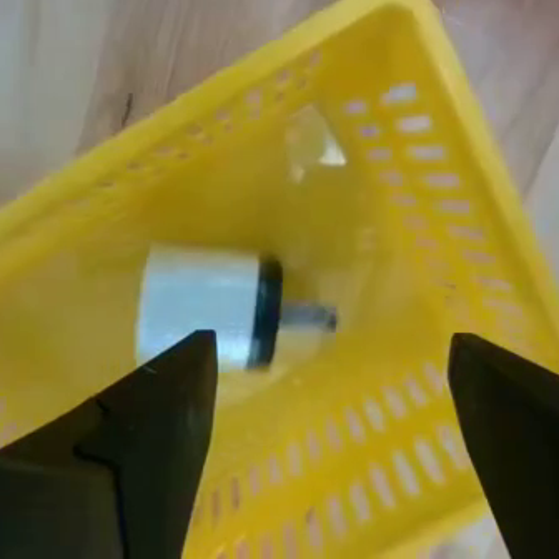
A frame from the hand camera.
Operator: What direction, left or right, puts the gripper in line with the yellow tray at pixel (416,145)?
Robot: Right
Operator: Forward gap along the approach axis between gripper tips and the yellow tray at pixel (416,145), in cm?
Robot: Around 2.8 centimeters
